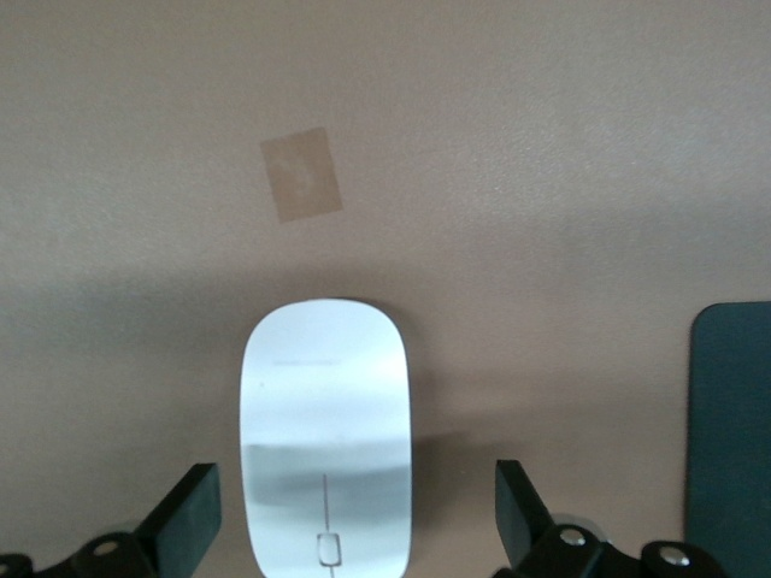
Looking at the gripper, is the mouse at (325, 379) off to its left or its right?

left

